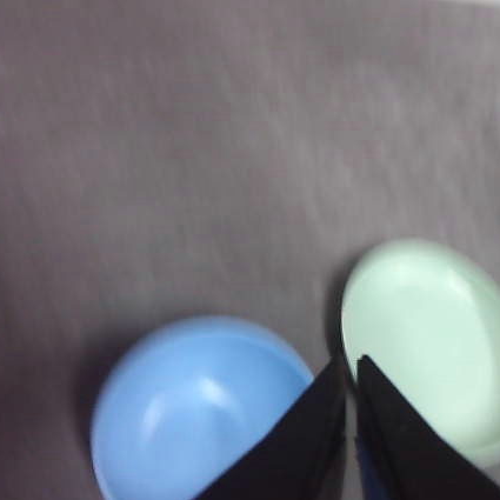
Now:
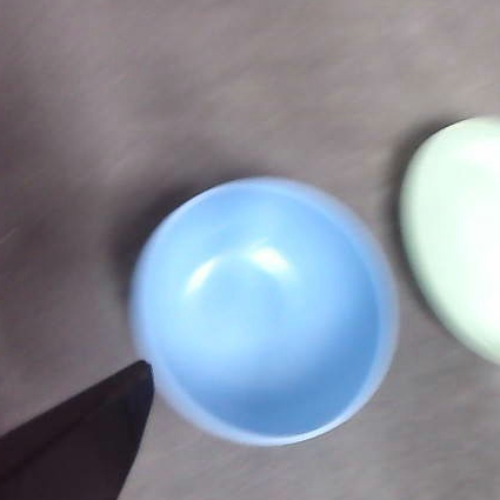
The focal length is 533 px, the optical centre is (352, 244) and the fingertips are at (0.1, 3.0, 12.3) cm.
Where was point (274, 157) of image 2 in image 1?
[220, 298]
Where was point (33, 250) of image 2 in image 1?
[6, 406]
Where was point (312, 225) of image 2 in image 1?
[252, 357]
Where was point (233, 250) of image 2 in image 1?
[181, 391]
